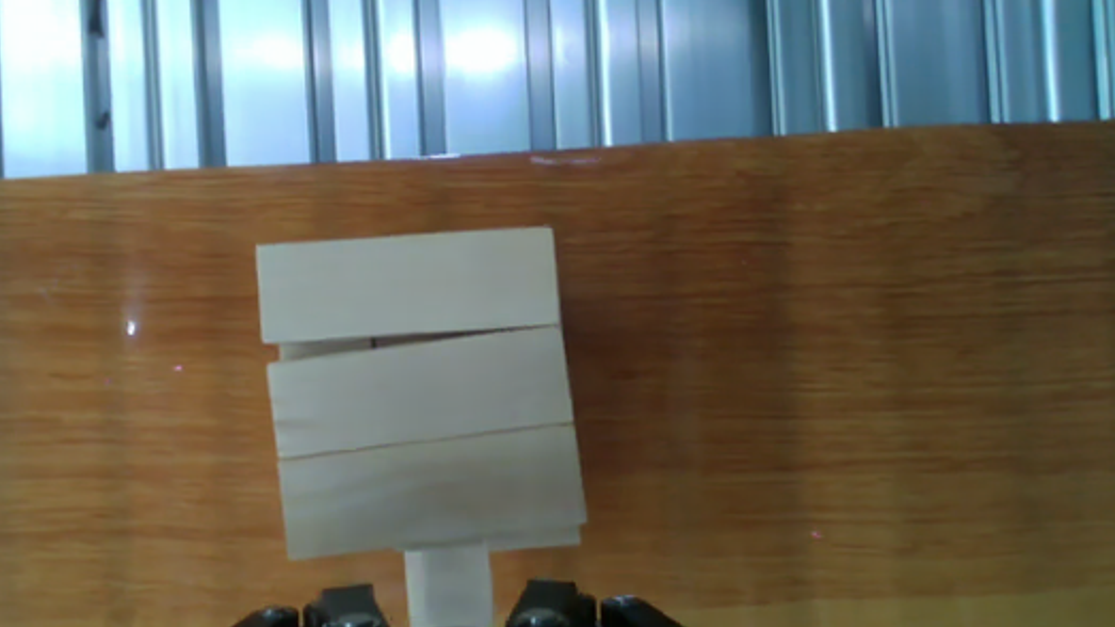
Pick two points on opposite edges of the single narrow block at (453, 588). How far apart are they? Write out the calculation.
True span: about 2.4 cm
Endpoints: (408, 592), (491, 585)
Span in pixels = sqrt((491 - 408)^2 + (592 - 585)^2) = 83 px
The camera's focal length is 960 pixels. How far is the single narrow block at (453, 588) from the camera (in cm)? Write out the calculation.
Depth = focal length * true span / span in pixels = 960 * 2.4 / 83 = 27.8 cm
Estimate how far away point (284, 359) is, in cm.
24.6
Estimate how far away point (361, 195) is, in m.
0.34
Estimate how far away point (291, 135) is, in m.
0.35
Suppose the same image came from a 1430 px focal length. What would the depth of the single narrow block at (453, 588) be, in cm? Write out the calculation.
Depth = focal length * true span / span in pixels = 1430 * 2.4 / 83 = 41.3 cm
